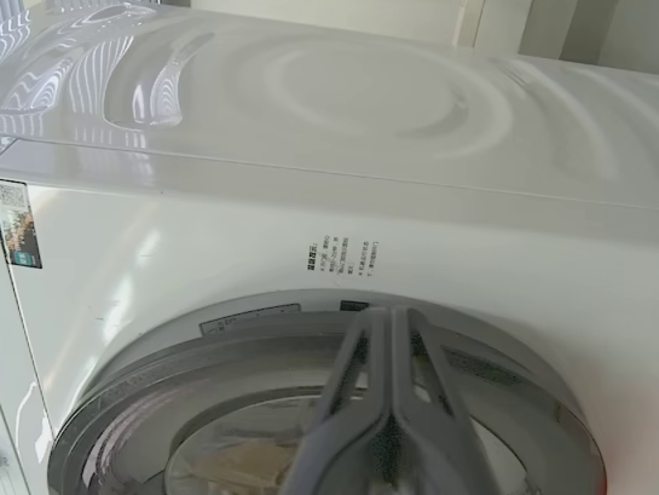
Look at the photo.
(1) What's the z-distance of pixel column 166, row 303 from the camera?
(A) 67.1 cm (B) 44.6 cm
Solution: (B) 44.6 cm
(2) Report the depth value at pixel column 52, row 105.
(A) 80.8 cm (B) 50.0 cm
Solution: (B) 50.0 cm
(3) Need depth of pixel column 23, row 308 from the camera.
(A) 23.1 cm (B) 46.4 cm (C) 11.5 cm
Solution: (B) 46.4 cm
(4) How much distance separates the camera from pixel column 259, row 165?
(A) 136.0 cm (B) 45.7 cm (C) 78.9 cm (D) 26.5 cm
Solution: (B) 45.7 cm
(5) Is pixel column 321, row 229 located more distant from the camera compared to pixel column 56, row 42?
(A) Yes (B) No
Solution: (B) No
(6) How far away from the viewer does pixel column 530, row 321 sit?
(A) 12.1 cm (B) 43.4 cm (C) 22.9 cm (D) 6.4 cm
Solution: (B) 43.4 cm
